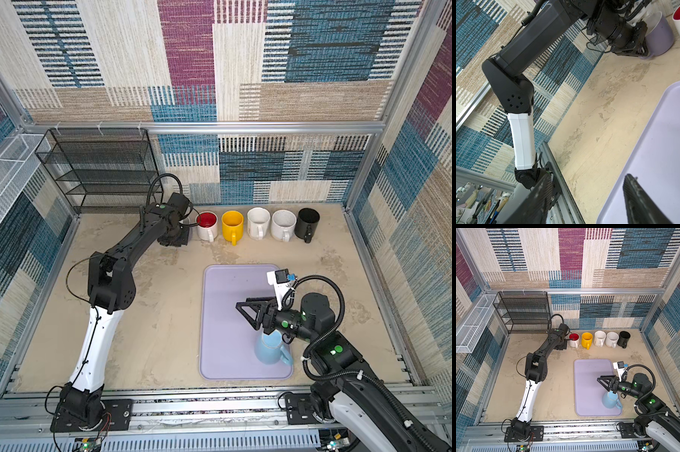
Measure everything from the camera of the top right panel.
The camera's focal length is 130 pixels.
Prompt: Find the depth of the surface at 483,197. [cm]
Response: 118.5 cm

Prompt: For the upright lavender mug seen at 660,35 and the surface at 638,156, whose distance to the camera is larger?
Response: The upright lavender mug seen at 660,35

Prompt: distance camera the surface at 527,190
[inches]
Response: 25.3 in

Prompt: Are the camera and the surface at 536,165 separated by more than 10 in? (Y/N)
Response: Y

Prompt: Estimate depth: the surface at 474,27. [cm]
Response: 64.1 cm

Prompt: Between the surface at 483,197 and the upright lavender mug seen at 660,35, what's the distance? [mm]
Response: 1559 mm

